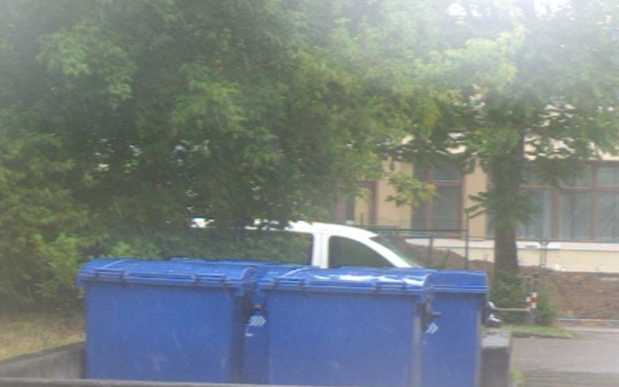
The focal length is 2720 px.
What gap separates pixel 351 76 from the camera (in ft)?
79.5

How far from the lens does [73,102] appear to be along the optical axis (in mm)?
24996

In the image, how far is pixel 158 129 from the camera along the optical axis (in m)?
25.4

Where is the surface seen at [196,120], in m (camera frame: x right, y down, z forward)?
(-1.00, -0.65, 24.05)

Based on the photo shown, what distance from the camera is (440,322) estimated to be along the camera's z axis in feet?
64.1

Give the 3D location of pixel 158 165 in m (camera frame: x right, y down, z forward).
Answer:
(-1.49, -0.28, 26.79)

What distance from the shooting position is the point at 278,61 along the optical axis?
26.6 metres

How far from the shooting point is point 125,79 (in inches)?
942

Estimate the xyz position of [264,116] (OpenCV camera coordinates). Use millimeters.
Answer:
(-406, -688, 24471)

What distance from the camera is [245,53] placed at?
2702cm

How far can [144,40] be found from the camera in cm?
2390

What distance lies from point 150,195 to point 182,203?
1.98 m

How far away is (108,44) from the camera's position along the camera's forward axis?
23536 mm
